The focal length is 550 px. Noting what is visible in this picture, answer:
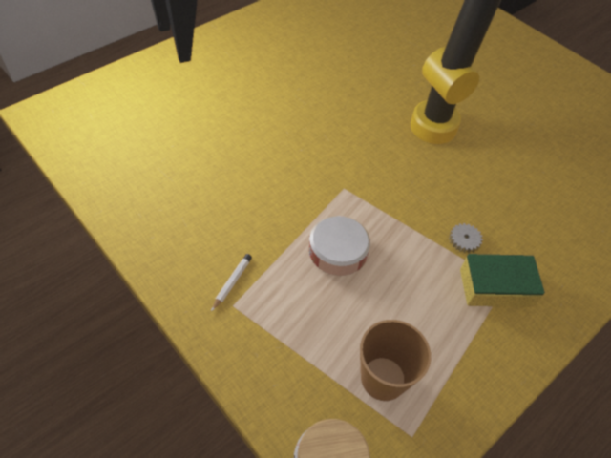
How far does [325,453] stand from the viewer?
1.766 feet

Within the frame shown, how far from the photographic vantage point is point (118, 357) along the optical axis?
1450 millimetres

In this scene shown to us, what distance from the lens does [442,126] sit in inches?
35.80

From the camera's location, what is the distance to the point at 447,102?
877 mm

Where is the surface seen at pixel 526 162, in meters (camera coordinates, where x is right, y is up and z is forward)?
(0.369, 0.111, 0.919)

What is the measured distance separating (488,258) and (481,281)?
4.0 centimetres

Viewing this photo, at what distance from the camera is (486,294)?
72.5 cm

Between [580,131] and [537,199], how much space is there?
0.649 ft

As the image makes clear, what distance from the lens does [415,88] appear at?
1.016m

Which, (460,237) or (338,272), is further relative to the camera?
(460,237)

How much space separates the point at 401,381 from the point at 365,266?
0.172 meters

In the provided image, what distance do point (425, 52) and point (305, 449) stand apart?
32.15 inches

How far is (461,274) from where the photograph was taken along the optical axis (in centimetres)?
77.8

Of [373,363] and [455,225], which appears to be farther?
[455,225]

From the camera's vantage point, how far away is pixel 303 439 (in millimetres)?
545

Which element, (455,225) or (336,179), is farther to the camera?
(336,179)

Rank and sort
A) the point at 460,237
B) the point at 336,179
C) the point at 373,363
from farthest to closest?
the point at 336,179 → the point at 460,237 → the point at 373,363

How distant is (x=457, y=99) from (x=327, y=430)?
55.4 centimetres

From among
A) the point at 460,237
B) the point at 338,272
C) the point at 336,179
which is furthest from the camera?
the point at 336,179

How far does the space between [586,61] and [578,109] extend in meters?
0.153

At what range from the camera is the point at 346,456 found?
0.538 meters

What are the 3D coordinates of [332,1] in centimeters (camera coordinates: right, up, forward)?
(5.8, 48.2, 116.7)

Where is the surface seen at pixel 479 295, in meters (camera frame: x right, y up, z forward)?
(0.230, -0.088, 0.727)
